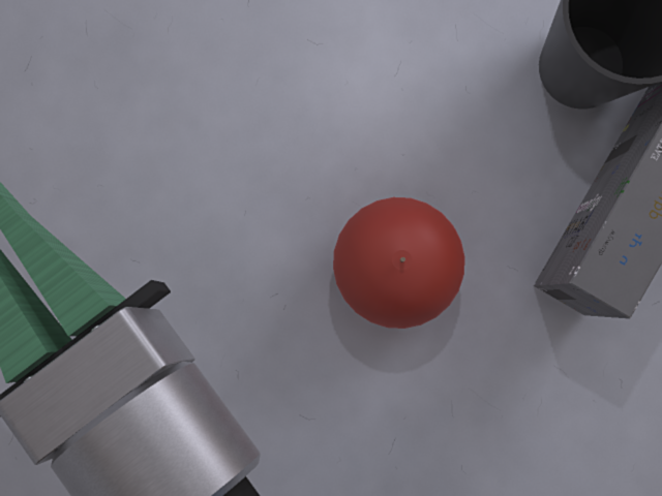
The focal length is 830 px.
Q1. Tell me the distance between the camera and the point at 241,436.
a: 0.35 m
b: 0.51 m
A1. a

Q2. What depth does the camera see the point at 574,245 at?
a: 0.49 m
b: 0.26 m
c: 0.94 m
d: 1.80 m
A2. a

Q3. Which is farther away in this picture, the point at 619,291 or the point at 11,371?
a: the point at 619,291
b: the point at 11,371
A3. a

Q4. Does the point at 392,386 or the point at 71,468 sit farther from the camera?
a: the point at 392,386
b: the point at 71,468
A4. a

